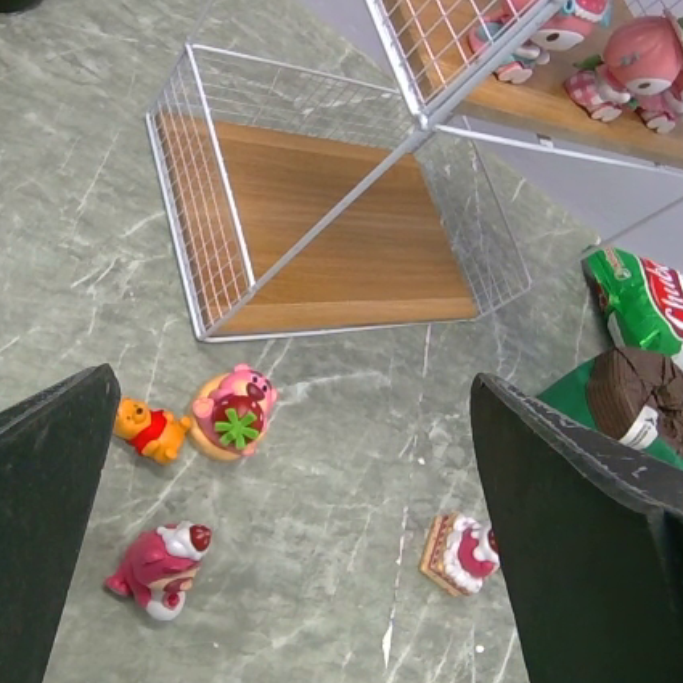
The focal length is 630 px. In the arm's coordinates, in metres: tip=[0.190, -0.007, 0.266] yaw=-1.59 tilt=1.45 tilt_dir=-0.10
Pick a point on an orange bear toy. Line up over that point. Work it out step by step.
Orange bear toy: pixel (155, 434)
Going straight down, the gripper lands at: (30, 547)
Error right in the image ≈ 0.051 m
Error up in the image ≈ 0.067 m
Image right, in the arm's axes = (cos(yaw), sin(yaw)) = (cos(-1.59), sin(-1.59)) = (-0.019, -1.000)
Image up, in the arm's axes = (-sin(yaw), cos(yaw)) = (1.000, -0.019)
Move = error right * image right + error up * image up = 0.051 * (-0.019, -1.000) + 0.067 * (1.000, -0.019) = (0.066, -0.052) m
Target = tip + move = (0.190, -0.007) + (0.066, -0.052) = (0.256, -0.059) m
Distance to move = sqrt(0.066^2 + (-0.052)^2) = 0.084 m
Lined up already (within 0.02 m)? 0.084 >= 0.02, so no
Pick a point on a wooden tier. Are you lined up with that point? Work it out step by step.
Wooden tier: pixel (537, 105)
Going straight down, the gripper lands at: (30, 547)
Error right in the image ≈ 0.141 m
Error up in the image ≈ 0.192 m
Image right, in the arm's axes = (cos(yaw), sin(yaw)) = (cos(-1.59), sin(-1.59)) = (-0.019, -1.000)
Image up, in the arm's axes = (-sin(yaw), cos(yaw)) = (1.000, -0.019)
Move = error right * image right + error up * image up = 0.141 * (-0.019, -1.000) + 0.192 * (1.000, -0.019) = (0.189, -0.145) m
Target = tip + move = (0.190, -0.007) + (0.189, -0.145) = (0.379, -0.152) m
Distance to move = sqrt(0.189^2 + (-0.145)^2) = 0.238 m
Lined up (within 0.02 m)? 0.238 >= 0.02, so no
